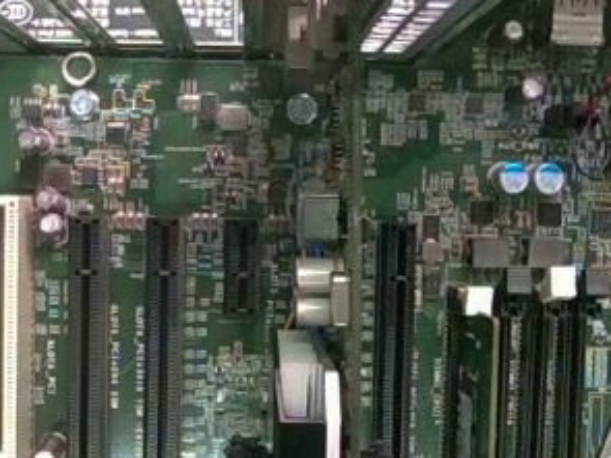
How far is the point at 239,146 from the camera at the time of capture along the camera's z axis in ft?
0.719

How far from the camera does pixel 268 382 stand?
0.729 ft

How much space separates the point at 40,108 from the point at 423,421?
0.439 feet

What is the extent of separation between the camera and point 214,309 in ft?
0.722

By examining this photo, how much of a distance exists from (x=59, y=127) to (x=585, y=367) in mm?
157

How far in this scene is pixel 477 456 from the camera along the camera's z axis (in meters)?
0.225

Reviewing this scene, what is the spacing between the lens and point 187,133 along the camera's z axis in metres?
0.218

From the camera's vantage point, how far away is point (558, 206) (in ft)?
0.736

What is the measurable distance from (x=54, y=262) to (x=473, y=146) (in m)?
0.117

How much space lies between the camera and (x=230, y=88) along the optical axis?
8.60 inches

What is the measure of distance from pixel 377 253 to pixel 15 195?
0.096 metres

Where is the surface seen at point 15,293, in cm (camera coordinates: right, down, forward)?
(-7.5, 1.7, 20.8)

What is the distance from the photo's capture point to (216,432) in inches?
8.71

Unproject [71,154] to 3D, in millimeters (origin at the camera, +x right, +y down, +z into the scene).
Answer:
(-63, -20, 216)

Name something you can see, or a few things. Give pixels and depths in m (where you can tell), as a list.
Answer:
- gpu [307, 438]
- green motherboard [210, 125]: 0.218 m
